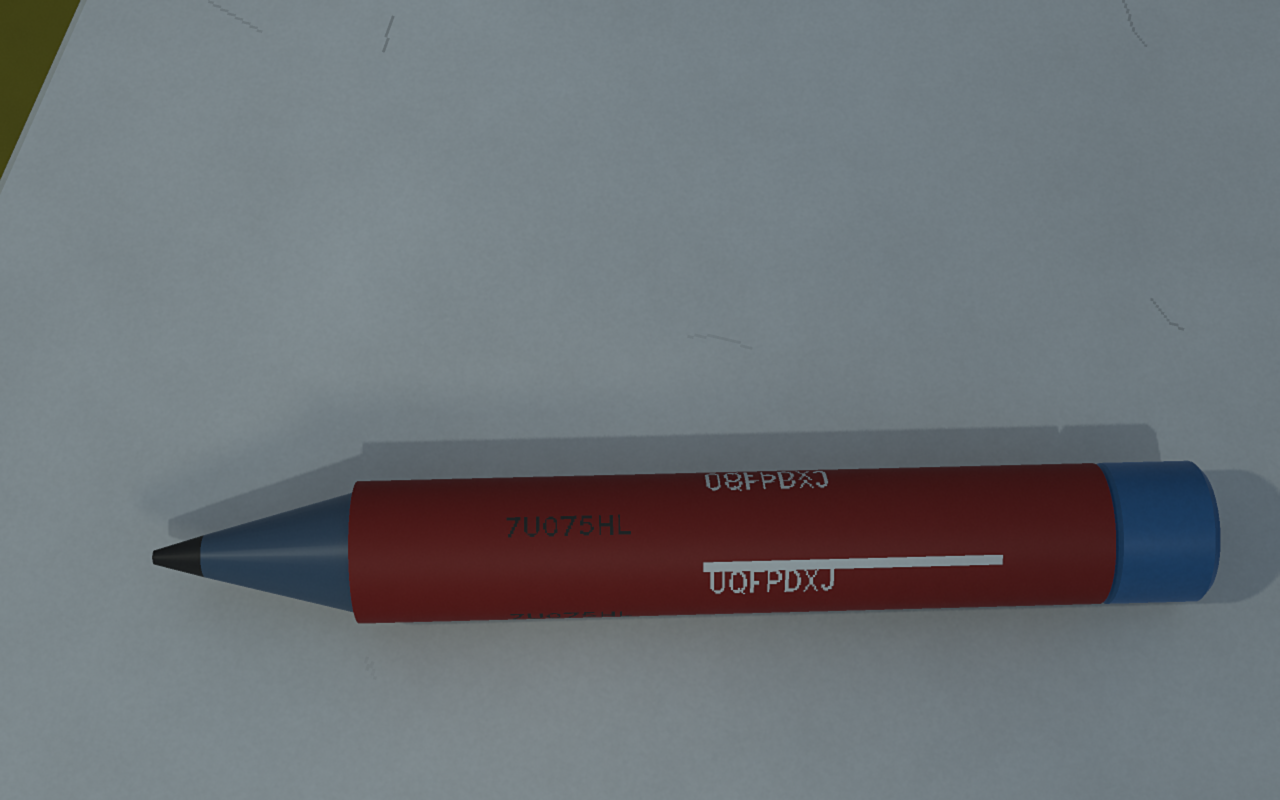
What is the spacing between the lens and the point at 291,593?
0.715 ft

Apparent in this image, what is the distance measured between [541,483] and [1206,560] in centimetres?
8.5

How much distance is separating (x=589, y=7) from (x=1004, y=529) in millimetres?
106

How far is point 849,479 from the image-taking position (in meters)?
0.218

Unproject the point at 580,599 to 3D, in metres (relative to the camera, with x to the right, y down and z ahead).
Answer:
(-0.007, 0.025, 0.215)

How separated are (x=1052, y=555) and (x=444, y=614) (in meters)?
0.077

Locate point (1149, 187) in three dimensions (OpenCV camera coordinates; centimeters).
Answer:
(7.6, -3.2, 25.4)

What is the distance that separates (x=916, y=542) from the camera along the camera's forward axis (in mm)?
214

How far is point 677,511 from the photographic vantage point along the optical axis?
21.4cm

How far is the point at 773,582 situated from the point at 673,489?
1.7 centimetres

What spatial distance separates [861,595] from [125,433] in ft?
0.339

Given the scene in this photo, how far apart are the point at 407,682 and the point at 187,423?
4.9 cm

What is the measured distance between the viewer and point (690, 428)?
0.238 meters

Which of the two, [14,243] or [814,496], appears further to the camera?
[14,243]

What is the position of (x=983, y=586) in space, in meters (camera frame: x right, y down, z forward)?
(0.043, 0.024, 0.216)

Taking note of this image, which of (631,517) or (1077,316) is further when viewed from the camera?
(1077,316)

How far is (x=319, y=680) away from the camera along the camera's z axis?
0.224 m

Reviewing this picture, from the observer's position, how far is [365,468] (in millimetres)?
235

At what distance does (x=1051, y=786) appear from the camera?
22.0 centimetres

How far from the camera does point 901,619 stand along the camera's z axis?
8.99 inches
